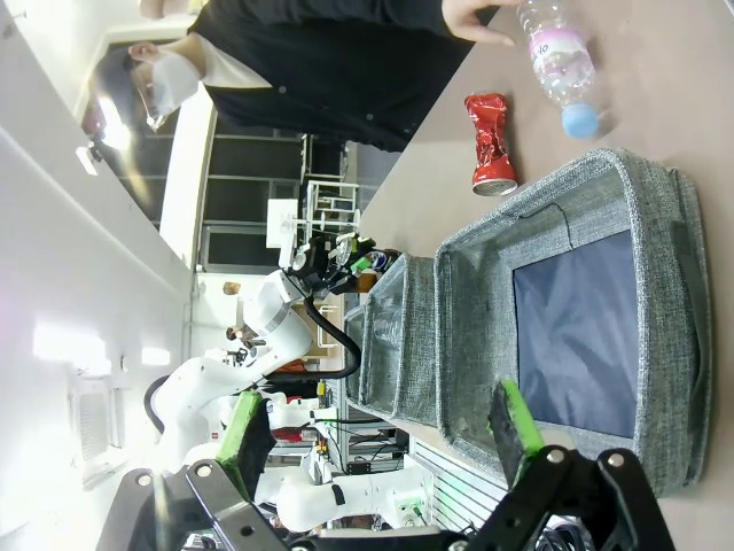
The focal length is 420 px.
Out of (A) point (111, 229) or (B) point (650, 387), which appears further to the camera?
(A) point (111, 229)

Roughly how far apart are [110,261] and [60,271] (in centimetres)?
76.0

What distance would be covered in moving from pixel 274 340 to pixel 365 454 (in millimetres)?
1683

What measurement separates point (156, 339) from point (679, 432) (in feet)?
14.484

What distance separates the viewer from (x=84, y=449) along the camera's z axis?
2.246m

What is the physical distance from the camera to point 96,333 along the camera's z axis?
2.672 meters

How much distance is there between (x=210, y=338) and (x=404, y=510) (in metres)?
4.702

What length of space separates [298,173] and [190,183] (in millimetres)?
1496

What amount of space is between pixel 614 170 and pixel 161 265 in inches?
177.90

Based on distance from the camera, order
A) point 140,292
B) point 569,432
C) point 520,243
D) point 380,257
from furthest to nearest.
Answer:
point 140,292
point 380,257
point 520,243
point 569,432

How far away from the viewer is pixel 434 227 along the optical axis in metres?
0.703

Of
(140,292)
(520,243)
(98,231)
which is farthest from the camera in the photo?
(140,292)

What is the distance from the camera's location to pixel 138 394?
10.858 feet

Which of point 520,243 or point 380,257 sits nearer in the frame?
point 520,243

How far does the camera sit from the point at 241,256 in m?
5.419

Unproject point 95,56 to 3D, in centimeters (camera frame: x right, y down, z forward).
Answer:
(-285.4, -237.4, 324.1)

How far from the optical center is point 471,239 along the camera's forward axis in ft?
1.340

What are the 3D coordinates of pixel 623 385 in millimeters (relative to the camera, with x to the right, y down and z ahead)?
(198, 79, 275)

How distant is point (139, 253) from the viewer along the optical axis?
11.527ft

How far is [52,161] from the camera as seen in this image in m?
2.001

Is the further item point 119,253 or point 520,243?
point 119,253

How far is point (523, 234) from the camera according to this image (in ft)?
1.302

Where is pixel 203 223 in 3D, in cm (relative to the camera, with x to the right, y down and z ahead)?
(-224.9, -82.3, 536.7)
